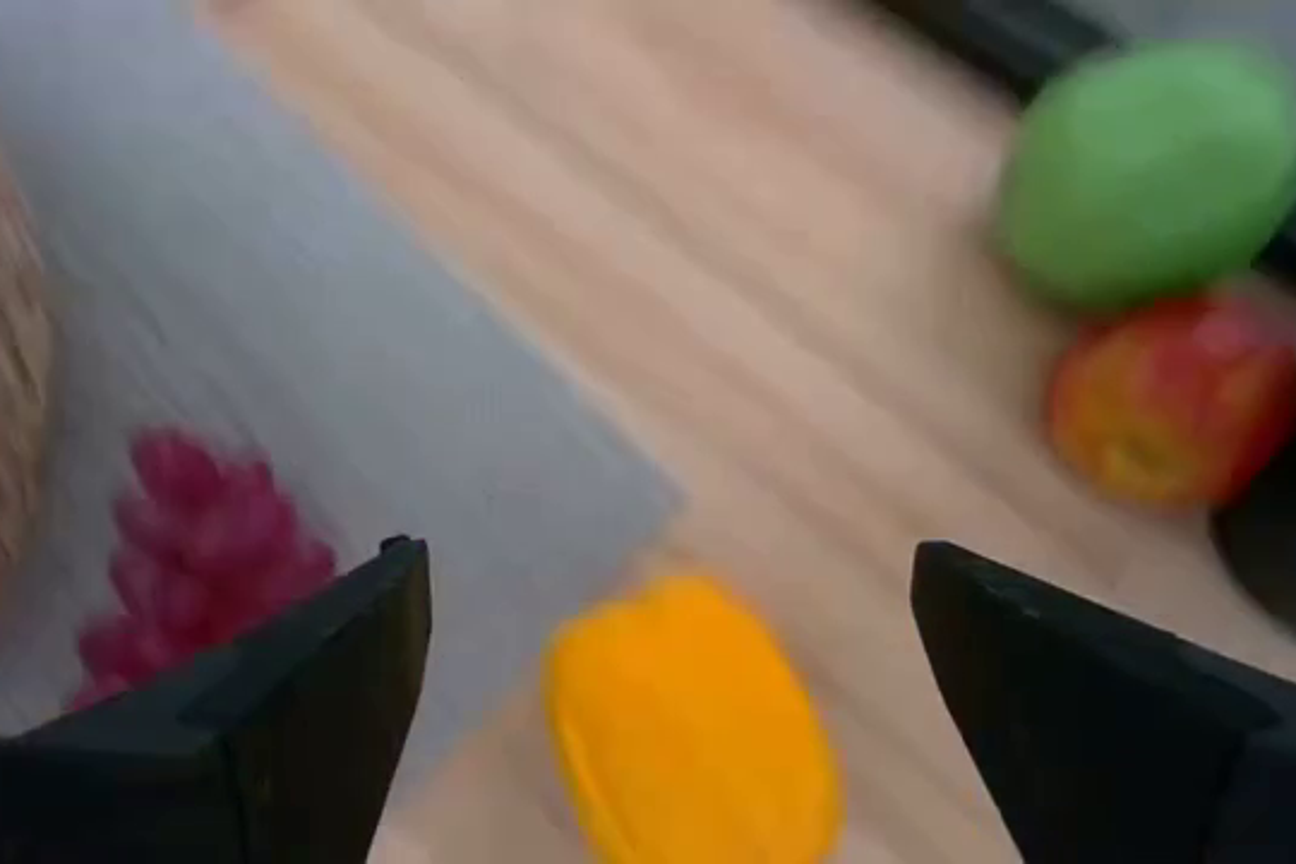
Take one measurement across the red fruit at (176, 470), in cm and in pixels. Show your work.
True span ~ 2.4 cm
Opposite edges: (176, 430), (176, 507)
Apparent span = 507 - 430 = 77 px
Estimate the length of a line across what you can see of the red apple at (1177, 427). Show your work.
True span ~ 6.1 cm
Opposite edges: (1177, 301), (1177, 505)
Apparent span = 505 - 301 = 204 px
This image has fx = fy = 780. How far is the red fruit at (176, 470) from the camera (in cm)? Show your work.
Distance from the camera = focal length * true span / apparent span = 780 * 2.4 / 77 = 24.3 cm
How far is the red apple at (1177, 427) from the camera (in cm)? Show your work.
Distance from the camera = focal length * true span / apparent span = 780 * 6.1 / 204 = 23.3 cm
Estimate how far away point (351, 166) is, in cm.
30.6
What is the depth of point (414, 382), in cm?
27.9
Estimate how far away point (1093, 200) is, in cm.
23.4
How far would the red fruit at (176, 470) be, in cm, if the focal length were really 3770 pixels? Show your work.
Distance from the camera = focal length * true span / apparent span = 3770 * 2.4 / 77 = 117.5 cm
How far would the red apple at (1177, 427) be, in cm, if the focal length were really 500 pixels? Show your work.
Distance from the camera = focal length * true span / apparent span = 500 * 6.1 / 204 = 15.0 cm
